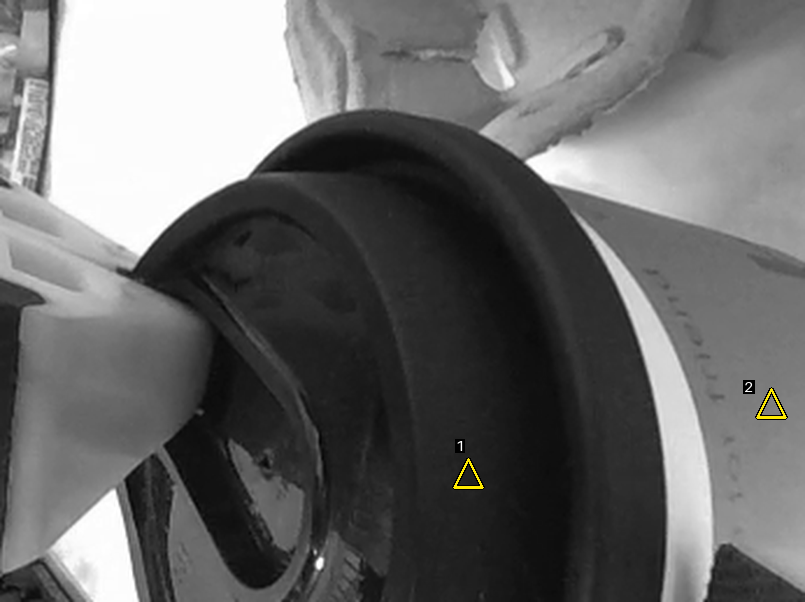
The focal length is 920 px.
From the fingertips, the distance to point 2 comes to 0.07 meters.
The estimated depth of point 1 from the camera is 0.08 meters.
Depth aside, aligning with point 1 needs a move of 0.02 meters to the right and 0.02 meters up.
